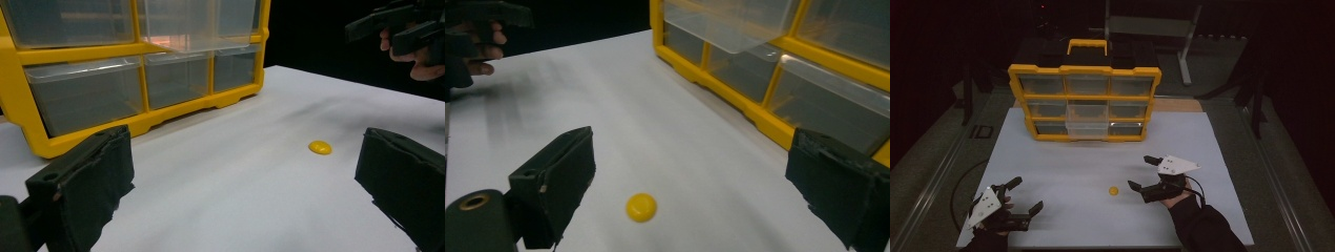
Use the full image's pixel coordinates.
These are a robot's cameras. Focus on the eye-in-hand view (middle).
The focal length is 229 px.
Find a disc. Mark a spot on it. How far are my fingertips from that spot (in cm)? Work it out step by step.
Where the fingertips would meet: pixel (684, 143), depth ≈ 11.2 cm
Disc: pixel (641, 207), depth ≈ 21.4 cm
Ahead = object depth - fingertip depth = 21.4 - 11.2 = 10.2 cm
Right of the fingertips ≈ -3.2 cm
Down from the fingertips ≈ 6.8 cm
Straight-line distance = sqrt(ahead^2 + right^2 + down^2) = sqrt(10.2^2 + (-3.2)^2 + 6.8^2) = 12.7 cm
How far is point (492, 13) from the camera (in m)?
0.275
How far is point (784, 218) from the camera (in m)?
0.214
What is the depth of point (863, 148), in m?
0.217
